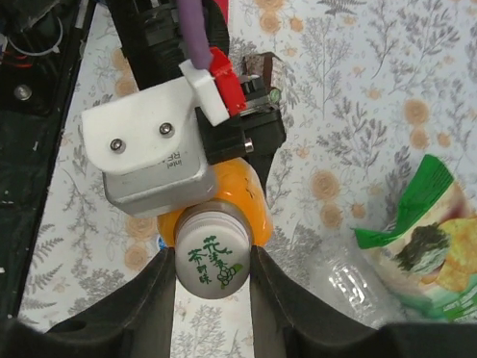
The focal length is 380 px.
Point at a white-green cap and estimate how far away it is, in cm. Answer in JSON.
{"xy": [212, 245], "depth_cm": 14.4}
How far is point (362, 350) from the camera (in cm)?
4.3
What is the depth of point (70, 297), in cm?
42.6
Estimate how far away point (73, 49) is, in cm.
47.8
